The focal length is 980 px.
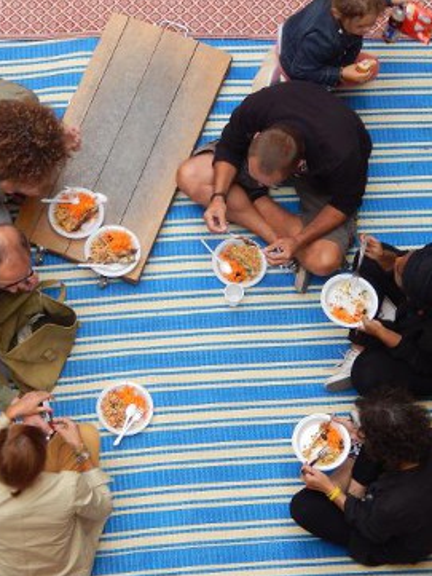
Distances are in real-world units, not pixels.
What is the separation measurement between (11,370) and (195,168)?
1.44 m

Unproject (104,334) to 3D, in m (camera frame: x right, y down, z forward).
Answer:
(-0.59, 0.25, 5.20)

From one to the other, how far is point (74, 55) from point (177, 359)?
186cm

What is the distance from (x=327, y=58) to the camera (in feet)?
16.9

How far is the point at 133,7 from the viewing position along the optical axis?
5.73m

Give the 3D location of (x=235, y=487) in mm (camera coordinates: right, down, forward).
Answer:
(98, 1021, 5046)

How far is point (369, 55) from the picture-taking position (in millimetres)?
5577

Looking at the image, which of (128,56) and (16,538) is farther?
(128,56)

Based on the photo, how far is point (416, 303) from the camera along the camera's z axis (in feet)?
16.1

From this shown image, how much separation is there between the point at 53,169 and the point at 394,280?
187cm

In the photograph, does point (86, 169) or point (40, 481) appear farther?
point (86, 169)

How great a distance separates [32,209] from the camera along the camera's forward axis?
5196 millimetres

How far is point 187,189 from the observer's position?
527 cm

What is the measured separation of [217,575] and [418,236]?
2.13 meters

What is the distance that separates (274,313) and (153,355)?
69 centimetres

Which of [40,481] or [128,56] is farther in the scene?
[128,56]

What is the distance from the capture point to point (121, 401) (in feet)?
16.6

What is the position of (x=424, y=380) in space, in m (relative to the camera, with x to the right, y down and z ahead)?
(1.07, 0.47, 5.06)

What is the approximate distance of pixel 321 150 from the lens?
4.83 metres

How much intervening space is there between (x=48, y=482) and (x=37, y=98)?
2108 mm

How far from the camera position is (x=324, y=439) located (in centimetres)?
502
